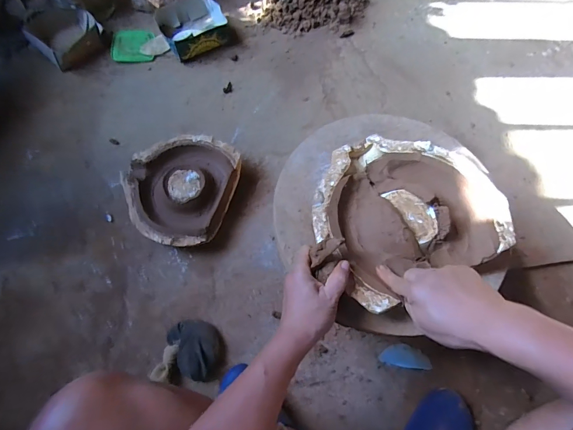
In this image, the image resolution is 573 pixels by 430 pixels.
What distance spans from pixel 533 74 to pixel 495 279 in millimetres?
945

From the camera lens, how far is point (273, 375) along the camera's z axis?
1.213 ft

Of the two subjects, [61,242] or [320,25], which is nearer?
[61,242]

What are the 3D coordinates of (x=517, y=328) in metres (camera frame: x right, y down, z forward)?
(0.229, 0.113, 0.331)

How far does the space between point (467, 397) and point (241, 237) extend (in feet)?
2.03

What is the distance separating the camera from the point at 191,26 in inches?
44.17

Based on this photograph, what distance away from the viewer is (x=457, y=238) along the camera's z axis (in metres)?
0.53

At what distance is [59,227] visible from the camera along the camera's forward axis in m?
0.84

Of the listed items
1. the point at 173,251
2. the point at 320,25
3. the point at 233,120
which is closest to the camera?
the point at 173,251

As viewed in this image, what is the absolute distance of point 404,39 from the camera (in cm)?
115.5

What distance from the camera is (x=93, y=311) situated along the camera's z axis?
29.44 inches

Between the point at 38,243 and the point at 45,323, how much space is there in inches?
8.46

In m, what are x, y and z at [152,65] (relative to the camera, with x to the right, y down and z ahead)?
(-0.431, -0.480, 1.061)

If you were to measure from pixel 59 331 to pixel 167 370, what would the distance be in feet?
0.87

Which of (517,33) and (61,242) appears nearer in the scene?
(61,242)

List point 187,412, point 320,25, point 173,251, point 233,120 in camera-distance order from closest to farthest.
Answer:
1. point 187,412
2. point 173,251
3. point 233,120
4. point 320,25

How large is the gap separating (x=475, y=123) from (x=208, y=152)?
0.82 m

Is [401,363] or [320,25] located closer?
[401,363]

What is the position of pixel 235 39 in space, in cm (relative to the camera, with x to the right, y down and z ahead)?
(-17.2, -58.8, 111.6)

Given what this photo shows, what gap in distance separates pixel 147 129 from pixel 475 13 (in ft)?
4.05

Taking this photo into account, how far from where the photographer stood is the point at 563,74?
111.3cm

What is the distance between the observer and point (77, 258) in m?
0.81

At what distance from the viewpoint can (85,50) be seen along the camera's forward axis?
3.375 feet
